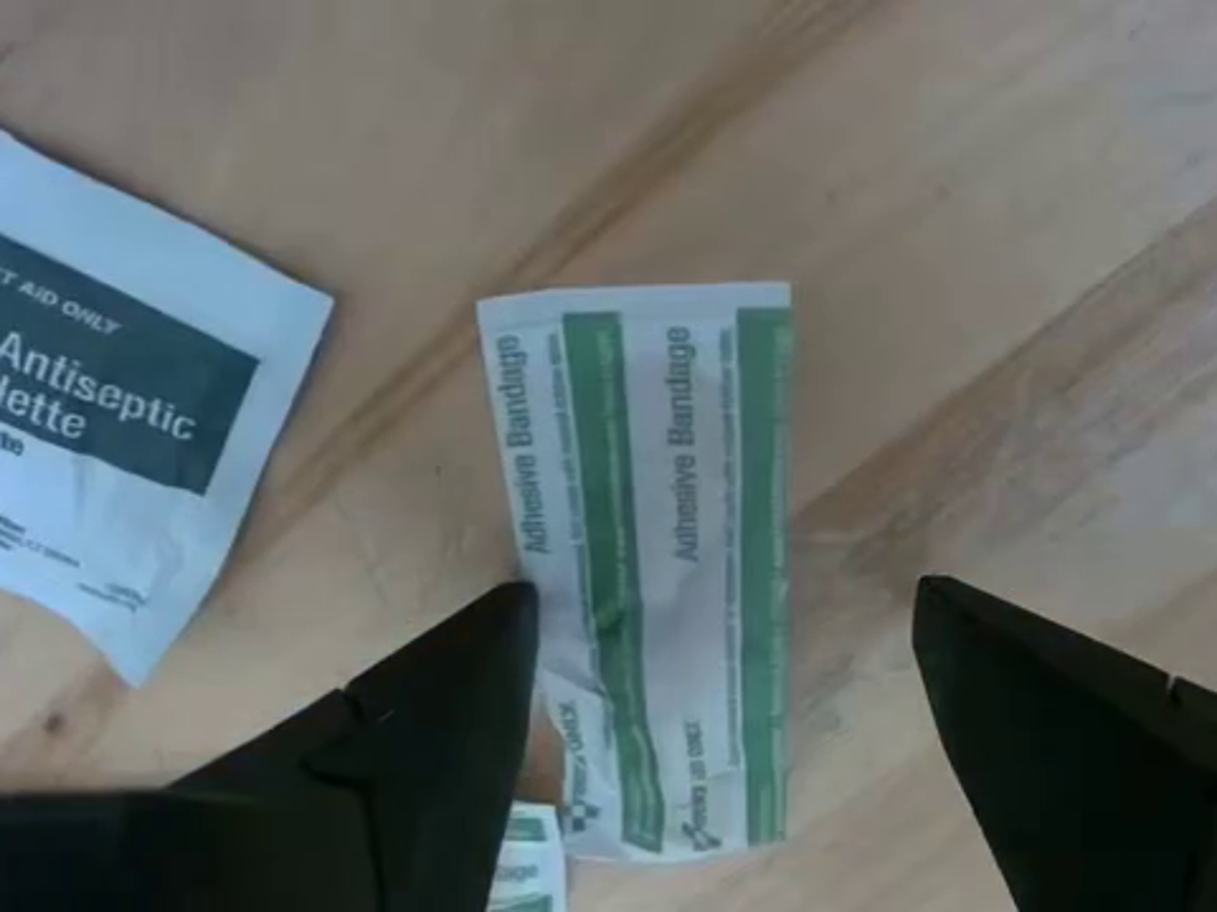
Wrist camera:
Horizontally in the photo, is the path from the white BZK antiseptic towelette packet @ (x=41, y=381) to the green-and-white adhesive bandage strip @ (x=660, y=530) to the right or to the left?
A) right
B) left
A) right
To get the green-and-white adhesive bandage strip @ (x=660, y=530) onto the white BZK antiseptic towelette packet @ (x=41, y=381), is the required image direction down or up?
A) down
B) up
B) up
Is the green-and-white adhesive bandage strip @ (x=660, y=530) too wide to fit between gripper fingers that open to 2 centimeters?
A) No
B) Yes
B) Yes
